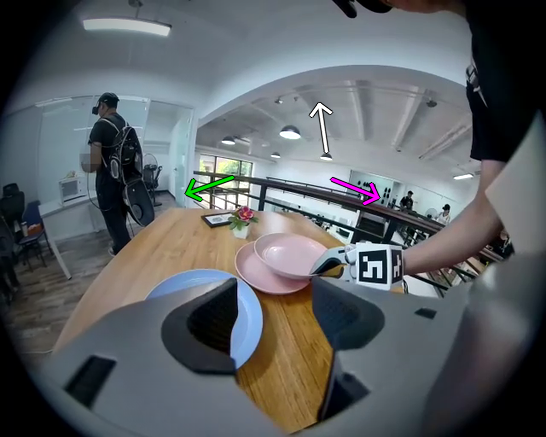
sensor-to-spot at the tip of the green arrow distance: 248 cm
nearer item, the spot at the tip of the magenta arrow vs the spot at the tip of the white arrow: The spot at the tip of the white arrow
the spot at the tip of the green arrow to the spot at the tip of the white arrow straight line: 420 cm
